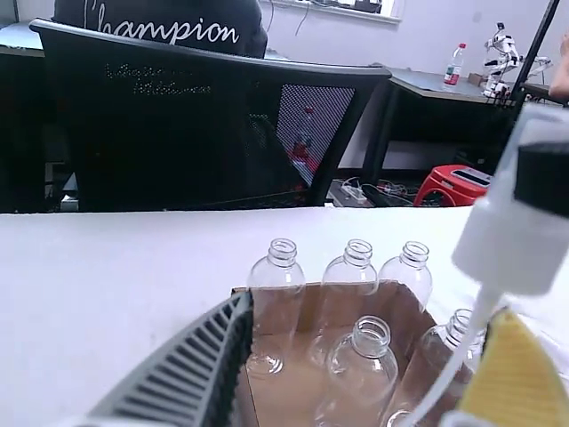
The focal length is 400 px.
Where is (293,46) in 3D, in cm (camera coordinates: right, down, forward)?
(4.3, -91.8, 220.1)

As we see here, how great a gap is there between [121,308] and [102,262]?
0.237 feet

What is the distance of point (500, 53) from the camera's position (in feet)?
6.906

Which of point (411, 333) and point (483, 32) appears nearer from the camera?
point (411, 333)

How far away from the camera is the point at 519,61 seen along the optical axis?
6.775 feet

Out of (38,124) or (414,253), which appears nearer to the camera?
(414,253)

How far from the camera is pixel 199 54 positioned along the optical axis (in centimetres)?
48.6

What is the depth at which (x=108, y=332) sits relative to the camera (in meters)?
0.330

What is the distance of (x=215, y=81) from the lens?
0.522 meters

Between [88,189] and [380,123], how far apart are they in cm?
173.0

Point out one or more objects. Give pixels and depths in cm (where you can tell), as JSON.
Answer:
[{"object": "black mesh chair", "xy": [204, 125]}, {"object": "desk", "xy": [435, 83], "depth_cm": 201.9}]

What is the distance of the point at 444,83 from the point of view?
6.614 feet

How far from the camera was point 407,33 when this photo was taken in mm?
2295

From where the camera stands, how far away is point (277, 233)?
492 mm

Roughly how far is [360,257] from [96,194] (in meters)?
0.522

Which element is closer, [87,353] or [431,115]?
[87,353]

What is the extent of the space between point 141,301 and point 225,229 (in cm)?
14.5

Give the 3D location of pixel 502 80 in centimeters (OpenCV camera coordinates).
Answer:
(107.2, -66.1, 198.9)
